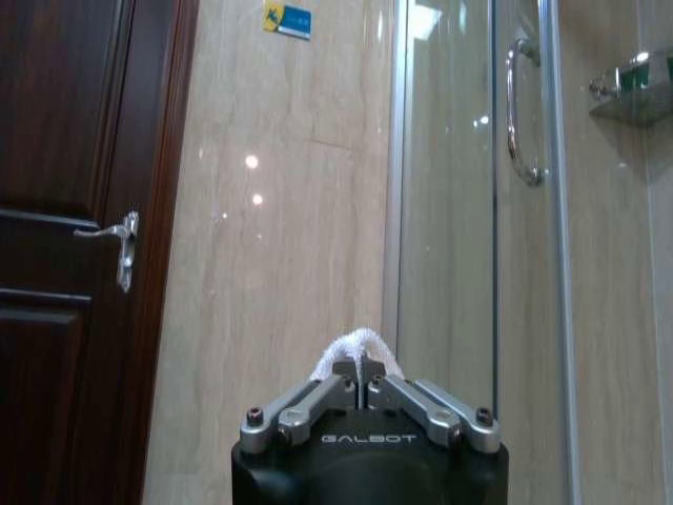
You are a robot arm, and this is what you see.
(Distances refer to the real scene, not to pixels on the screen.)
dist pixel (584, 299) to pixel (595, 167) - 32 centimetres
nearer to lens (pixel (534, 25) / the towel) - the towel
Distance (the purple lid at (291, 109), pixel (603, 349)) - not in this picture
